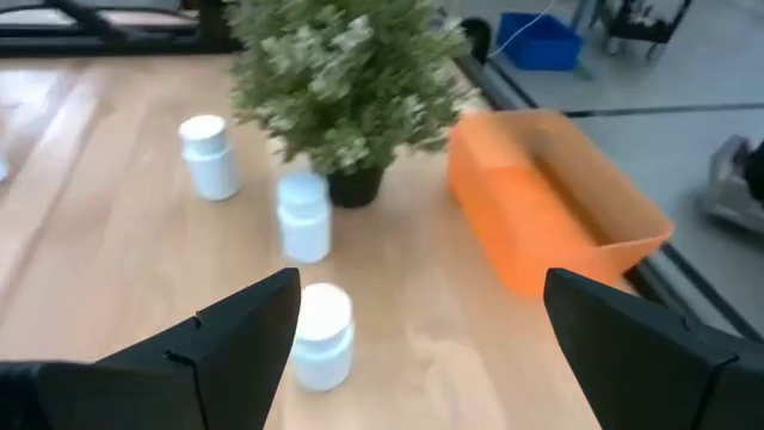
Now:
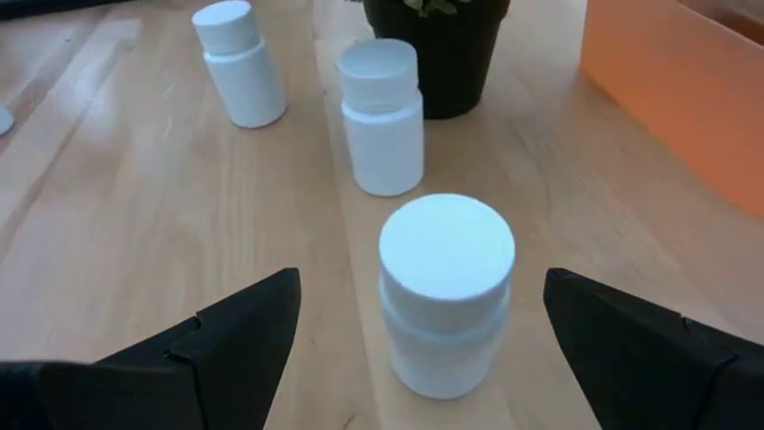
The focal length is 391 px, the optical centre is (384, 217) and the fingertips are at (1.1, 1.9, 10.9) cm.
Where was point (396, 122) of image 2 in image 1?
[312, 225]
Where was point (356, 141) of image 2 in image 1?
[287, 230]
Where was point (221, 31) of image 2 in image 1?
[199, 141]
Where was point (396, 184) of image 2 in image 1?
[311, 257]
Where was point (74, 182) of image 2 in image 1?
[73, 231]
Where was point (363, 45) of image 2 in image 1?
[297, 176]
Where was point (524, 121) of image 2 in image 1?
[403, 216]
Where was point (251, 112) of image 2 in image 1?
[215, 192]
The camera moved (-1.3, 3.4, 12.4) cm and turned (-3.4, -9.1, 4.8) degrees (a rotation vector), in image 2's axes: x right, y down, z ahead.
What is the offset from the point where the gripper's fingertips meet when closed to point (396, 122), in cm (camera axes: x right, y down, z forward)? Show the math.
Same point in image 1: (312, 225)
Lens distortion: small
Without the rotation = (312, 225) rotated by (3.4, 9.1, -4.8) degrees = (375, 205)
Disparity in y = 205 - 122 = 83 px
Pixels from centre = 205 - 217 = -12 px
Depth = (focal length · move down - pixels from centre · move ahead) / disparity = (391 · 3.4 - (-12) · 12.4) / 83 = (1329.4 - (-148.8)) / 83 = 1478.2 / 83 = 17.8 cm
Right of the camera = (x - centre x) · depth / focal length = (396 - 384) · 17.8 / 391 = 0.5 cm
Down from the camera = (y - centre y) · depth / focal length = (122 - 217) · 17.8 / 391 = -4.3 cm
Offset = (right, down, depth) - fingertips = (0.5, -4.3, 17.8) - (1.1, 1.9, 10.9) = (-0.6, -6.2, 6.9) cm
Is that point where the fingertips would close? no
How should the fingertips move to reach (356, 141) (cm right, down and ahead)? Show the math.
Same point in image 1: (287, 230)
Lens distortion: small
Without the rotation = (287, 230) rotated by (3.4, 9.1, -4.8) degrees = (351, 212)
Disparity in y = 212 - 141 = 71 px
Pixels from centre = 212 - 217 = -5 px
Depth = (focal length · move down - pixels from centre · move ahead) / disparity = (391 · 3.4 - (-5) · 12.4) / 71 = (1329.4 - (-62)) / 71 = 1391.4 / 71 = 19.6 cm
Right of the camera = (x - centre x) · depth / focal length = (356 - 384) · 19.6 / 391 = -1.4 cm
Down from the camera = (y - centre y) · depth / focal length = (141 - 217) · 19.6 / 391 = -3.8 cm
Offset = (right, down, depth) - fingertips = (-1.4, -3.8, 19.6) - (1.1, 1.9, 10.9) = (-2.5, -5.7, 8.7) cm
Is that point where the fingertips would close? no
